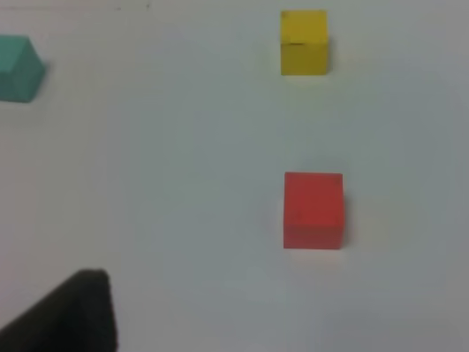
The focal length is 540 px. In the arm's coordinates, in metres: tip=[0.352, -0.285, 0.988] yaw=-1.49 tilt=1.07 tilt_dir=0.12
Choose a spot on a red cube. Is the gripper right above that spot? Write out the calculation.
Red cube: at (313, 210)
Going straight down, the gripper lands: below the picture
Offset right in the picture ≈ 0.017 m
Offset up in the picture ≈ 0.141 m
Picture right, in the arm's axes = (cos(yaw), sin(yaw)) = (cos(-1.49), sin(-1.49)) = (0.081, -0.997)
Picture up, in the arm's axes = (-sin(yaw), cos(yaw)) = (0.997, 0.081)
Move = offset right · picture right + offset up · picture up = 0.017 · (0.081, -0.997) + 0.141 · (0.997, 0.081) = (0.142, -0.006) m
New position = tip + move = (0.352, -0.285) + (0.142, -0.006) = (0.494, -0.291) m
Length of the move = √(0.142² + (-0.006)²) = 0.142 m
Lined up (within 0.02 m)? 0.142 ≥ 0.02, so no
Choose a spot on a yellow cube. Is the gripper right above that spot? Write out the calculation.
Yellow cube: at (303, 42)
Going straight down, the gripper lands: below the picture
Offset right in the picture ≈ 0.017 m
Offset up in the picture ≈ 0.300 m
Picture right, in the arm's axes = (cos(yaw), sin(yaw)) = (cos(-1.49), sin(-1.49)) = (0.081, -0.997)
Picture up, in the arm's axes = (-sin(yaw), cos(yaw)) = (0.997, 0.081)
Move = offset right · picture right + offset up · picture up = 0.017 · (0.081, -0.997) + 0.300 · (0.997, 0.081) = (0.300, 0.007) m
New position = tip + move = (0.352, -0.285) + (0.300, 0.007) = (0.652, -0.278) m
Length of the move = √(0.300² + 0.007²) = 0.300 m
Lined up (within 0.02 m)? 0.300 ≥ 0.02, so no
